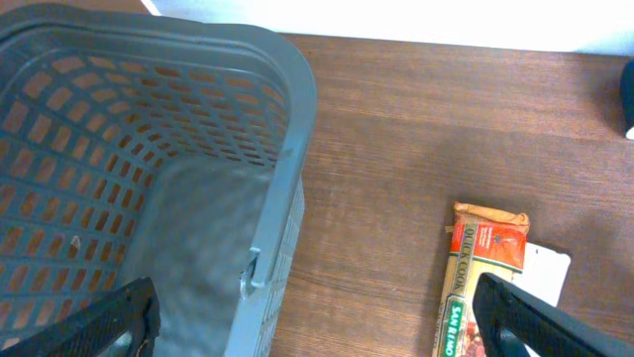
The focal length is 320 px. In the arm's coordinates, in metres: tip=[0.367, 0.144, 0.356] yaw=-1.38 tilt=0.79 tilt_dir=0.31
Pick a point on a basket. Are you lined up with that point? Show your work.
Basket: pixel (159, 105)
Where the gripper would land if lowered straight down: (349, 290)
Error right in the picture ≈ -0.202 m
Error up in the picture ≈ 0.195 m
Picture right, in the arm's axes = (cos(yaw), sin(yaw)) = (cos(-1.38), sin(-1.38)) = (0.190, -0.982)
Picture up, in the arm's axes = (-sin(yaw), cos(yaw)) = (0.982, 0.190)
Move = error right · picture right + error up · picture up = -0.202 · (0.190, -0.982) + 0.195 · (0.982, 0.190) = (0.153, 0.235) m
Target = tip + move = (0.367, 0.144) + (0.153, 0.235) = (0.520, 0.379) m
Length of the move = √(0.153² + 0.235²) = 0.280 m
Lined up (within 0.02 m)? 0.280 ≥ 0.02, so no
